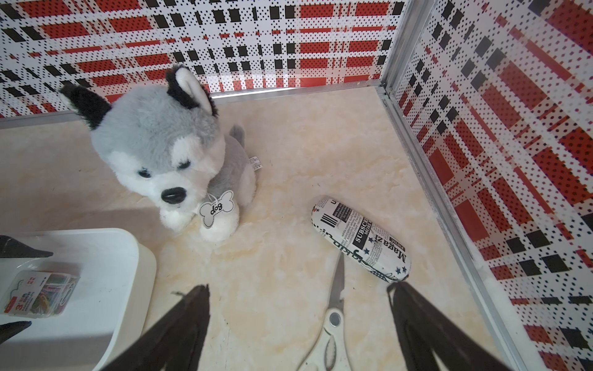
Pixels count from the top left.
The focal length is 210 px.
What 3D move, in the hand's own frame, puts the fingertips on the plush dog? Use centimetres.
=> left 11.9, up 2.9, forward 11.3
Figure out whether the newsprint-patterned pouch lies left or right of the hand.
=> right
Looking down the gripper's axis, how far ahead of the tips is the newsprint-patterned pouch? Use centimetres. Digits only.
=> 17.7
